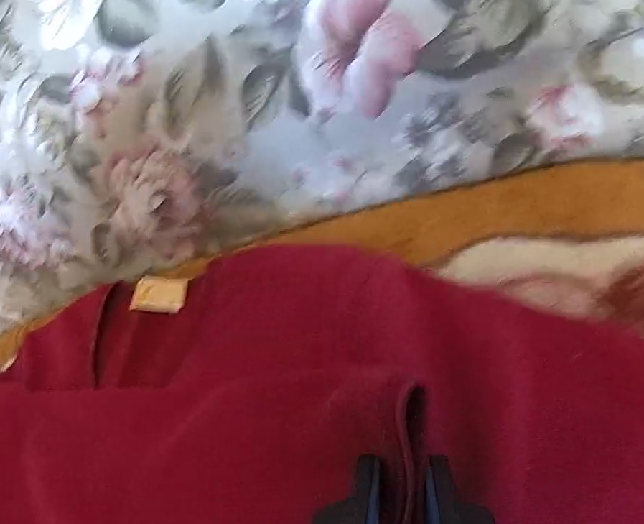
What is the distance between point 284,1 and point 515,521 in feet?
0.739

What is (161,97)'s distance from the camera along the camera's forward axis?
226 millimetres

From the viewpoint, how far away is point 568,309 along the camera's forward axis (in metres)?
0.138

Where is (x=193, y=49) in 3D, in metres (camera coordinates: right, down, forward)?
(-0.070, -0.114, 0.209)

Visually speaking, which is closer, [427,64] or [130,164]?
[427,64]

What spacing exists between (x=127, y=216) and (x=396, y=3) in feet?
0.665

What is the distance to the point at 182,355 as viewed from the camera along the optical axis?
0.214m

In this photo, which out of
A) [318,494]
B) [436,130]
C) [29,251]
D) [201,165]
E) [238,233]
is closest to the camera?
[318,494]

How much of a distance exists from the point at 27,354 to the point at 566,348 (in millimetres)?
367

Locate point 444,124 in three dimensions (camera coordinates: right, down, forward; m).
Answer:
(0.055, -0.067, 0.199)

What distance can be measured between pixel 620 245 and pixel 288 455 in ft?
0.465

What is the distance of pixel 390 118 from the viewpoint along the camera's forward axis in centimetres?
20.4

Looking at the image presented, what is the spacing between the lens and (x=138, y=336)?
24.4 centimetres

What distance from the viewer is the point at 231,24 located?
0.652ft

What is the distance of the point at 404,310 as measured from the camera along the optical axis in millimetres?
152

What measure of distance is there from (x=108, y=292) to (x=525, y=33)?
0.956 feet

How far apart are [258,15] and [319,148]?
7.8 centimetres

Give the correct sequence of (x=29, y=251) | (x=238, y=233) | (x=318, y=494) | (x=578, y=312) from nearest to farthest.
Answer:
(x=318, y=494) < (x=578, y=312) < (x=238, y=233) < (x=29, y=251)

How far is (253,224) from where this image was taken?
0.260m

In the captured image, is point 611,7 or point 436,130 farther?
point 436,130

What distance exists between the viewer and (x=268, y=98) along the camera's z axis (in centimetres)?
21.2

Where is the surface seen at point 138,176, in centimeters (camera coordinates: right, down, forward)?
(-11.3, -5.6, 25.5)

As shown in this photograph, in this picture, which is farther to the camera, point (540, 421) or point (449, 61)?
point (449, 61)
